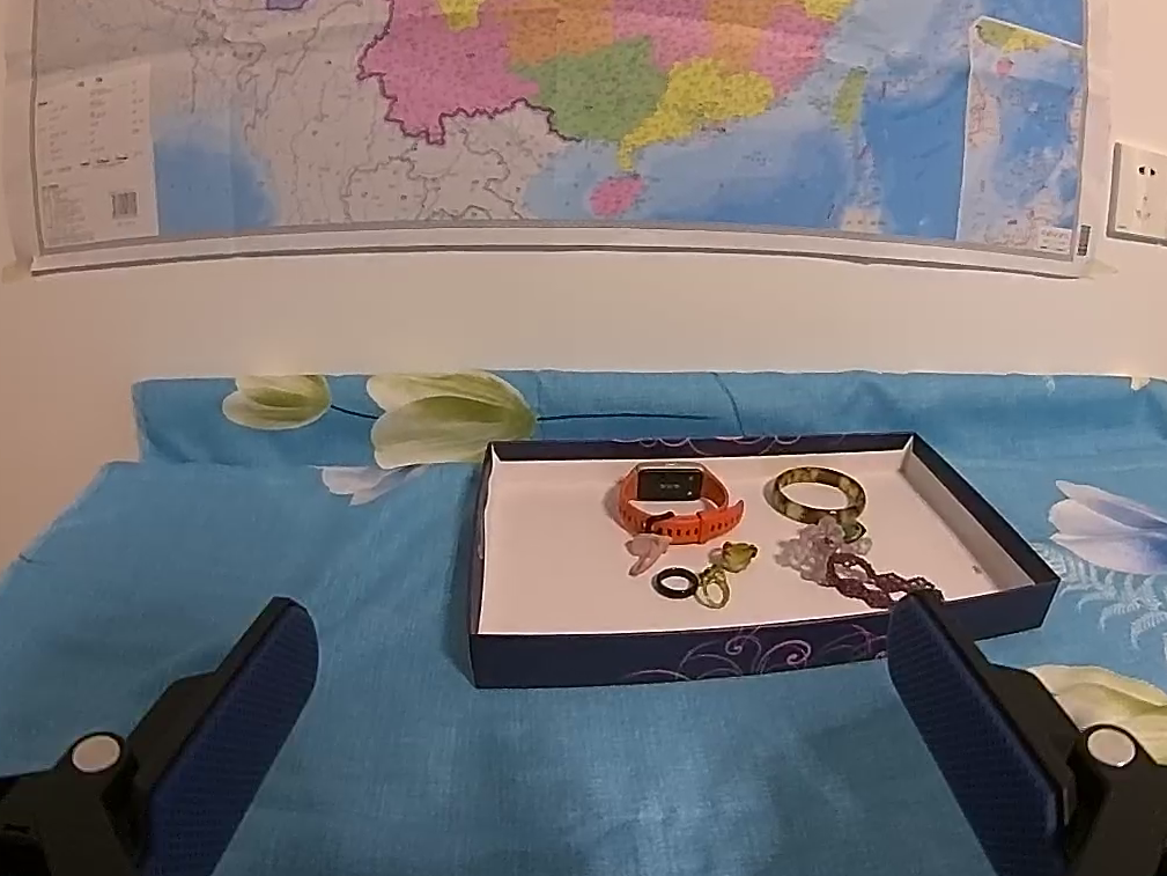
So how far away from us is the shallow navy cardboard box located at (615, 657) in this picture?
(A) 886 mm
(B) 1557 mm
(C) 287 mm
(D) 505 mm
Answer:
C
For my lab report, what is the width of the orange strap watch located at (654, 480)?
(A) 357 mm
(B) 77 mm
(C) 166 mm
Answer:
B
Checking: how far is the orange strap watch located at (654, 480) from my camera right now?
(A) 1698 mm
(B) 860 mm
(C) 220 mm
(D) 435 mm
Answer:
D
